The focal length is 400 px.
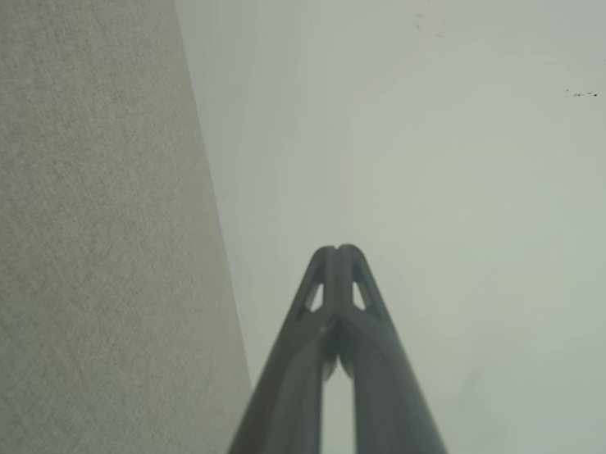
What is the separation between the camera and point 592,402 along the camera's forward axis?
2.637 feet

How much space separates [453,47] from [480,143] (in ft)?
0.501

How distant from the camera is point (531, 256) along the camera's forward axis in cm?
68.8

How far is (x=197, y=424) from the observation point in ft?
1.206

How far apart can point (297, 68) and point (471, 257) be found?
44.6 centimetres

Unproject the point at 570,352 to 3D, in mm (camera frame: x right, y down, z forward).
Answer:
(576, 274, 804)

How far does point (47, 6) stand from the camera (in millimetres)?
192

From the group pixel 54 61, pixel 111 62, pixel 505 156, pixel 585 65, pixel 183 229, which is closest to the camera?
pixel 54 61

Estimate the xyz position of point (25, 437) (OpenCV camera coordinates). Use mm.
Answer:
(-123, 93, 186)

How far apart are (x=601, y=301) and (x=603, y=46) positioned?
484mm

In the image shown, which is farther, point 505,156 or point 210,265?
point 505,156

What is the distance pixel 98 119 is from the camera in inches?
9.08

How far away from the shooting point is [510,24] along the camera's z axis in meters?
0.504

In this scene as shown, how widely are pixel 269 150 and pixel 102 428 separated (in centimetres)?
47.4

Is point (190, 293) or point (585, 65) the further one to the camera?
point (585, 65)

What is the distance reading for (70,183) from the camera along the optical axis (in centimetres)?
21.0

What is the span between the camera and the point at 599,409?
804 mm

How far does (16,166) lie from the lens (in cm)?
17.9

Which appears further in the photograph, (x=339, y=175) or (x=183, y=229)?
(x=339, y=175)

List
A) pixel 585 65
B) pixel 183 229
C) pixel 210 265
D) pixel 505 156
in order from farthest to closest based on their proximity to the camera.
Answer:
pixel 505 156 > pixel 585 65 > pixel 210 265 > pixel 183 229

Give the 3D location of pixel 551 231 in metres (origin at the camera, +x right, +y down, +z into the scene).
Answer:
(0.432, 0.007, 0.657)

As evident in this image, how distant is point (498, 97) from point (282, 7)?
0.328 meters

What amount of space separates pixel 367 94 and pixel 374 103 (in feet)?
0.055
